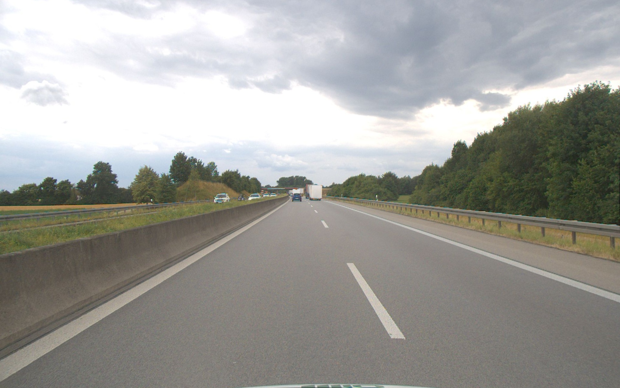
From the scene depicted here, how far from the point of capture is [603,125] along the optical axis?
5412 centimetres

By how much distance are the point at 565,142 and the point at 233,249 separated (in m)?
52.4

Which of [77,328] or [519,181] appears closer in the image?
[77,328]

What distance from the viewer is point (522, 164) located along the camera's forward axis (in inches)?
2799

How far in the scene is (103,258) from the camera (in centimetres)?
804

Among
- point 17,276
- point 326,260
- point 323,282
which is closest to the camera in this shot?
point 17,276

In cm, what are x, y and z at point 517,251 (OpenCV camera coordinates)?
(540, 152, 1388)

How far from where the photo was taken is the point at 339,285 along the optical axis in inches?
337

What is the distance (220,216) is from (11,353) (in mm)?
14439

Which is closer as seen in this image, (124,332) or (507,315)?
(124,332)

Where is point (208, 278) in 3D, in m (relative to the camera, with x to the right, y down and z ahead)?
(-1.89, 1.49, 9.26)

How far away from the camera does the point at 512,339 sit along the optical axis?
549 cm

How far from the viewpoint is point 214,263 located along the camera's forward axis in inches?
442

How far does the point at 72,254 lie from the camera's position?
7046 millimetres

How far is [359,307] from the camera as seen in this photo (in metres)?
6.88

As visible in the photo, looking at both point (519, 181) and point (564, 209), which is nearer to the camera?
point (564, 209)

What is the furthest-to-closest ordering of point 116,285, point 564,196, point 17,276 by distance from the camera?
point 564,196 → point 116,285 → point 17,276

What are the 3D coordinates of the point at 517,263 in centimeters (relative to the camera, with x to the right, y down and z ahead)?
(440, 151, 1133)

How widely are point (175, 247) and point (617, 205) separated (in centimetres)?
4813

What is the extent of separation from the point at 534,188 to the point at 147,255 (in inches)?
2635

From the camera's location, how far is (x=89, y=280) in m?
7.40

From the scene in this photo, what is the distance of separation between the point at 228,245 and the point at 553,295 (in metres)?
9.43

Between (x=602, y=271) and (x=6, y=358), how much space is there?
1013 centimetres
